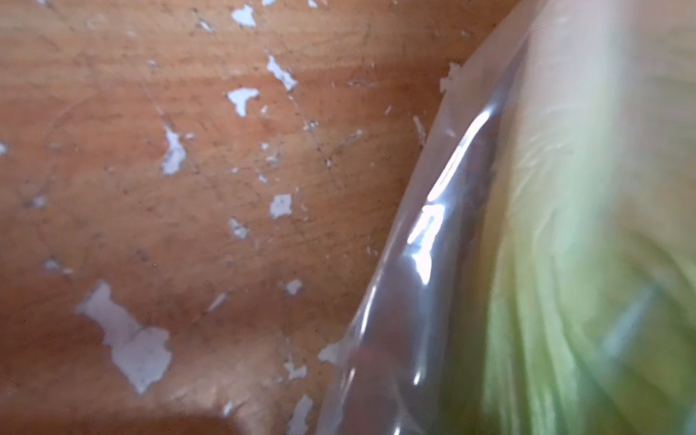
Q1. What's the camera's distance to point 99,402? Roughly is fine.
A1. approx. 9 centimeters

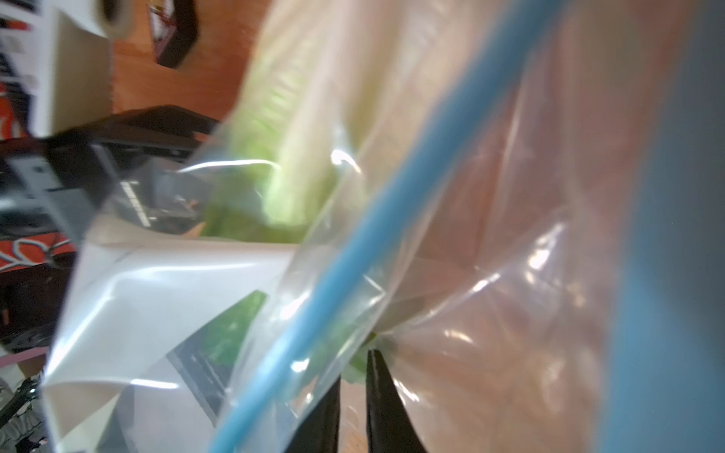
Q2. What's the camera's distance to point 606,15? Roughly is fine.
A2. approx. 9 centimeters

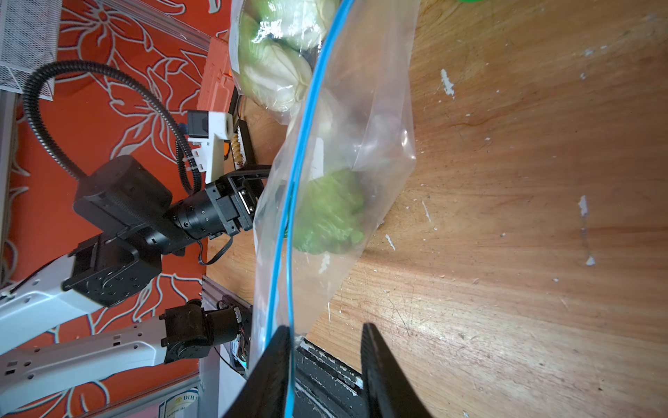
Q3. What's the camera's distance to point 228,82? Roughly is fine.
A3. approx. 56 centimeters

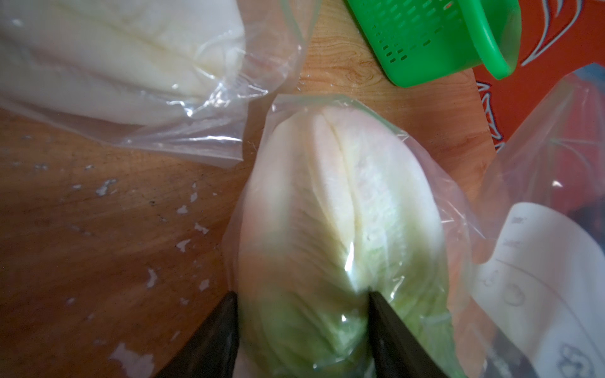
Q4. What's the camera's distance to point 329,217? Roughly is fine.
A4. approx. 8 centimeters

